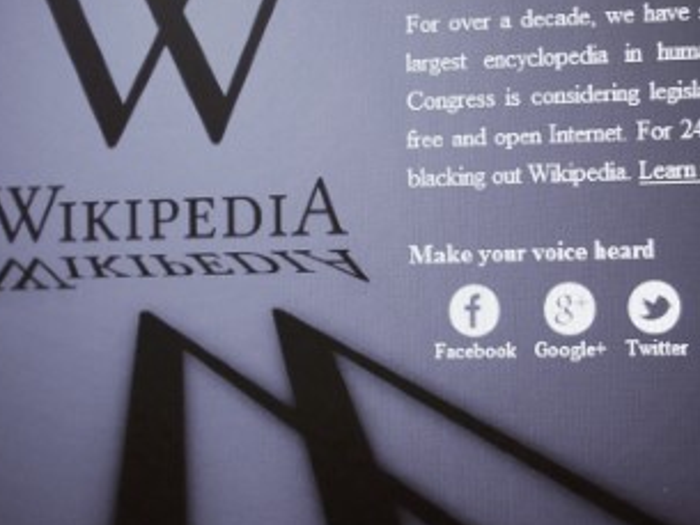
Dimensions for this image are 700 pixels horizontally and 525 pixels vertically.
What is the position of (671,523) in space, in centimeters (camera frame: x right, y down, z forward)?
(9, 7, 45)

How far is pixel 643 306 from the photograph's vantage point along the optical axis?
452 millimetres

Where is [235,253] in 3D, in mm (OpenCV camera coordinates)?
(-33, -3, 467)

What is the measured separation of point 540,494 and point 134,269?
0.13m

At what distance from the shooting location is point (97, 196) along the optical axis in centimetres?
47

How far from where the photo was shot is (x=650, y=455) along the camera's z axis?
0.45 metres

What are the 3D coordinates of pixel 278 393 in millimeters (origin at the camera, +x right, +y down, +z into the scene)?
(-20, 37, 461)

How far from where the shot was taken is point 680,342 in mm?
451

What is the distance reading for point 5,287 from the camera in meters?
0.47

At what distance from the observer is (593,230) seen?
1.49ft

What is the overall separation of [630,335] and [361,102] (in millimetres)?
100

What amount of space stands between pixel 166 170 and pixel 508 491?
0.13 metres

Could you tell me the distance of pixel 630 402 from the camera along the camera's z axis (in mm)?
452

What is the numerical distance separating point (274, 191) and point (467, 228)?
0.06m

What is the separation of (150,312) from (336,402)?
6 centimetres

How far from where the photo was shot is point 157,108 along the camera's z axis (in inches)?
18.5

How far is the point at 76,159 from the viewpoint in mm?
473

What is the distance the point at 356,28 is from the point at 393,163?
0.14 feet
